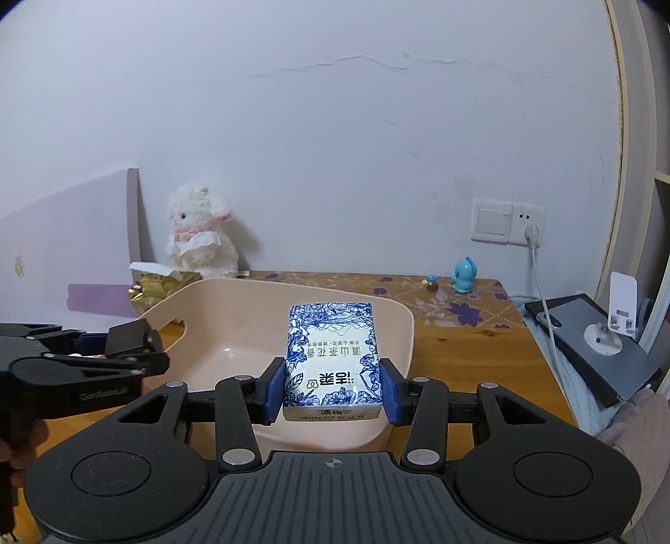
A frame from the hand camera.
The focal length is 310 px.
In which horizontal direction must the tub at pixel (217, 327) be translated to be centred in the frame? -> right
Is the blue-and-white tissue pack slimmer than 20 mm? -> nope
Does the tub at pixel (217, 327) appear to the left or to the right of the wall socket in the frame? -> left
